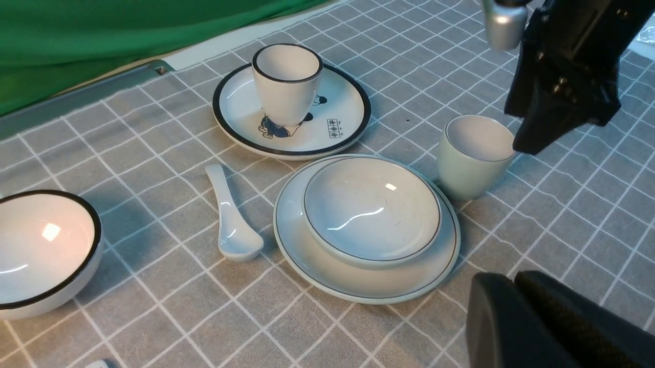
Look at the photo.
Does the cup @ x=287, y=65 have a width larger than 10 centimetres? no
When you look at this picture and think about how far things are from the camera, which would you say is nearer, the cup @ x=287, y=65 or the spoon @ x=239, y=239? It looks like the spoon is nearer.
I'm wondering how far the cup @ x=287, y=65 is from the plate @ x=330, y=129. It's about 9.0 centimetres.
